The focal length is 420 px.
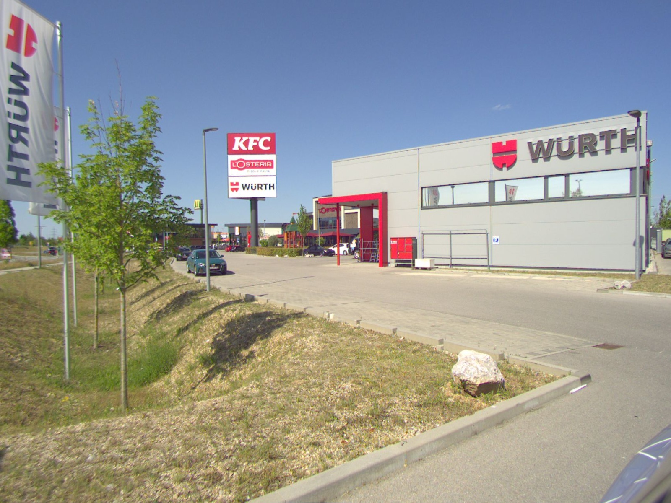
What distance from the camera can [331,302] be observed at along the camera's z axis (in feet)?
39.3

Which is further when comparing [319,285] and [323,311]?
[319,285]

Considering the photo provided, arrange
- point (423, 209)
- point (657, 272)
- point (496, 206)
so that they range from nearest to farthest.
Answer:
point (657, 272) < point (496, 206) < point (423, 209)

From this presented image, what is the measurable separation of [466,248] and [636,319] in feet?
45.3

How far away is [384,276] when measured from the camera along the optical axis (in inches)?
753

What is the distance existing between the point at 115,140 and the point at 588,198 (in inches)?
772

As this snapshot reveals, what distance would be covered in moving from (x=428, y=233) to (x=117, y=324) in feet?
53.4

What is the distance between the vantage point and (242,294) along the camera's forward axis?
45.6ft

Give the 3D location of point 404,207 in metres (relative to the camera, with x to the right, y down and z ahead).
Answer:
(4.06, -2.49, 24.60)

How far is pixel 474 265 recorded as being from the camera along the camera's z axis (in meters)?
22.6

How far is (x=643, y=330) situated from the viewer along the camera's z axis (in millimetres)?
7890

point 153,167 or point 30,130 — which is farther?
point 30,130

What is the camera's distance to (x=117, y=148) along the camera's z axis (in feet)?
20.9

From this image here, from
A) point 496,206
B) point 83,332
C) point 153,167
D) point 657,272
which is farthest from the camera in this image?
point 496,206

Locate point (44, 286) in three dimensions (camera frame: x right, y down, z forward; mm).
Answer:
(-15867, 1857, 22010)

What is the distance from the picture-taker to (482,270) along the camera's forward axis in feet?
64.5

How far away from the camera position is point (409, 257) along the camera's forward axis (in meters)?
23.8

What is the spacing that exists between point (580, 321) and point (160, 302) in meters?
14.0

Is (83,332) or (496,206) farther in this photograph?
(496,206)

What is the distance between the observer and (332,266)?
84.7 feet

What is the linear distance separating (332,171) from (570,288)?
56.2ft

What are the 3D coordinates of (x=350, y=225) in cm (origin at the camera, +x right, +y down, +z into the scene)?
(247, -419, 7002)

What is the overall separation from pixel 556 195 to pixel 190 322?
17.3 meters
